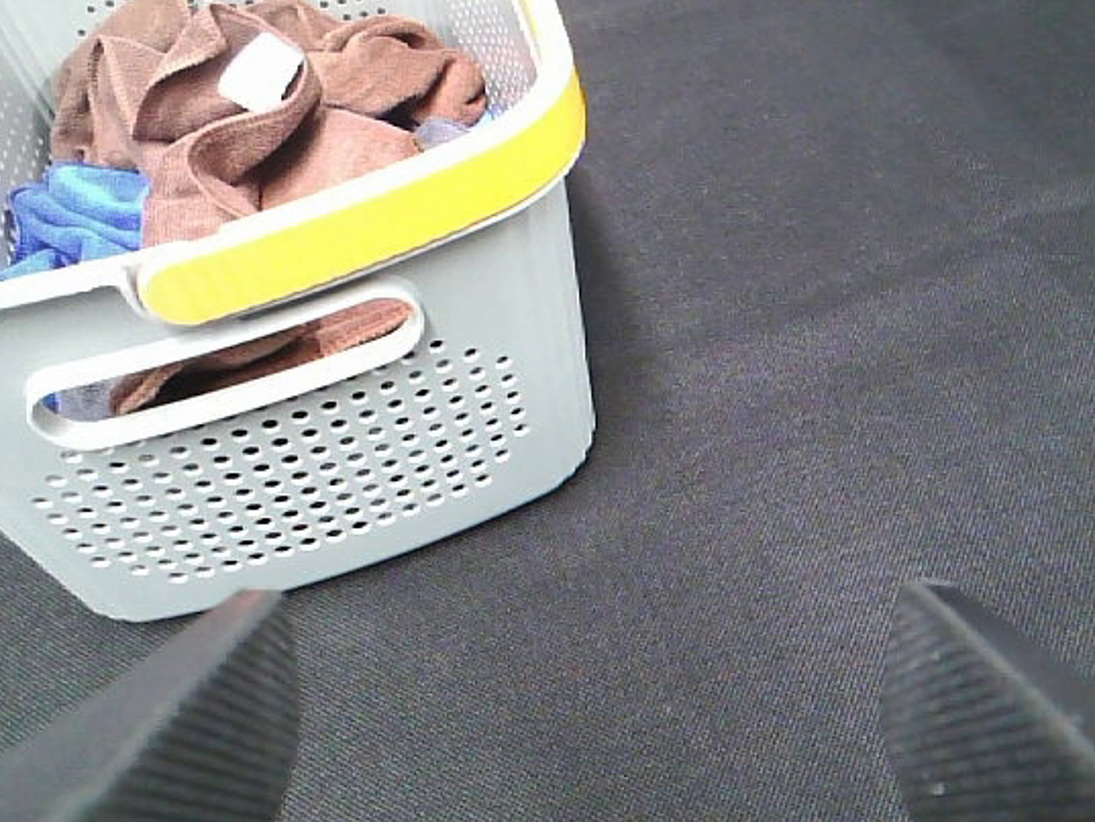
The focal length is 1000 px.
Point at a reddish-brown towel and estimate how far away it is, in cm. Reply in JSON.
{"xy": [243, 103], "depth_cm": 45.1}
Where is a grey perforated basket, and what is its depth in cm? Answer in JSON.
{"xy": [327, 457], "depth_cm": 36.7}
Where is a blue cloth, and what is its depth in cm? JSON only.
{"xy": [72, 217], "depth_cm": 47.5}
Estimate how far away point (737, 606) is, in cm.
39.8
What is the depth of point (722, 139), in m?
0.593
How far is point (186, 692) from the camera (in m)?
0.091
